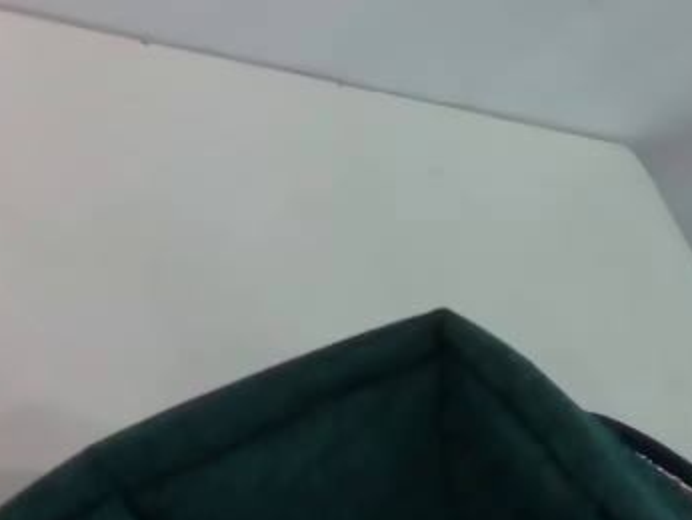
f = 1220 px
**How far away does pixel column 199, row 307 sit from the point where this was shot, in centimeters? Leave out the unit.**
43.3

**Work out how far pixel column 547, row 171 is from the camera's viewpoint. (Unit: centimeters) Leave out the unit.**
75.0

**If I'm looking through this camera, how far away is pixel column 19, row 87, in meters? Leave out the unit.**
0.429

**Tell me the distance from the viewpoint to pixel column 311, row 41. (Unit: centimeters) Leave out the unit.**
55.3

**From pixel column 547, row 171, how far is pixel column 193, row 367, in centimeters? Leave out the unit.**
39.1

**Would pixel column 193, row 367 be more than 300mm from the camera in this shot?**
Yes.

